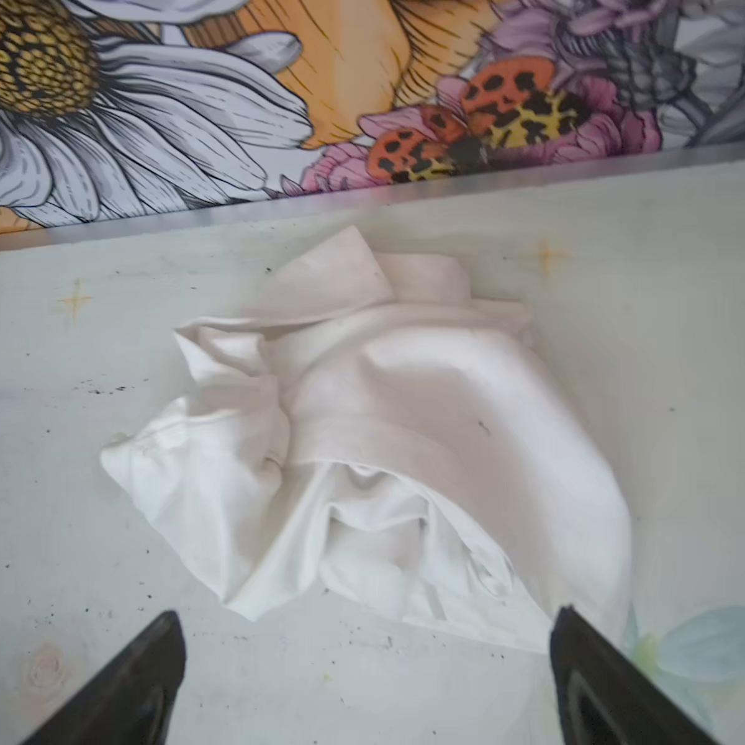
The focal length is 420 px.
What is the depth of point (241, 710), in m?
0.272
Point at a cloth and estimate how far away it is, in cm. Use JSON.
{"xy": [372, 454], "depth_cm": 18.5}
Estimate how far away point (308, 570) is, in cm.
20.3
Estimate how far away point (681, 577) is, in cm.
24.0
